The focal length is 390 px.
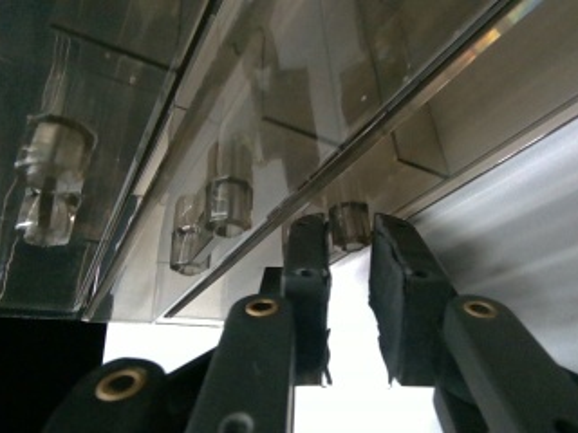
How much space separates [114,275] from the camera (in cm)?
11.8

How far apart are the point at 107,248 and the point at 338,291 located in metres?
0.066

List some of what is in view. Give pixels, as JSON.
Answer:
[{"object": "small clear knob", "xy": [347, 222]}]

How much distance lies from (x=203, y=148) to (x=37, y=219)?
0.116 feet

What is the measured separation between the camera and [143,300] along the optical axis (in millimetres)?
149

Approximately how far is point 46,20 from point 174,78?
0.059ft

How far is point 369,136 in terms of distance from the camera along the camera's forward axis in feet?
0.217

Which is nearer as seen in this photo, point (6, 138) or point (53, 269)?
point (6, 138)

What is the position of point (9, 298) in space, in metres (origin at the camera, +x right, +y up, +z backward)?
(-0.094, -0.028, -0.136)

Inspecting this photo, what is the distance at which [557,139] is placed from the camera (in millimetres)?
76

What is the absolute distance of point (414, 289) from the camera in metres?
0.066

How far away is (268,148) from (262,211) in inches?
0.83

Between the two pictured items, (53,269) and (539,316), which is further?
(53,269)

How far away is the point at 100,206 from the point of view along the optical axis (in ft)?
0.273

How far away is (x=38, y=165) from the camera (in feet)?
0.209

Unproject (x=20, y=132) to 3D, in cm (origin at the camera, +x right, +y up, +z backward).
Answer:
(-4.3, 1.4, -6.5)

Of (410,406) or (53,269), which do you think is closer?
(410,406)

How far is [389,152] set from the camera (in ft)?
0.234
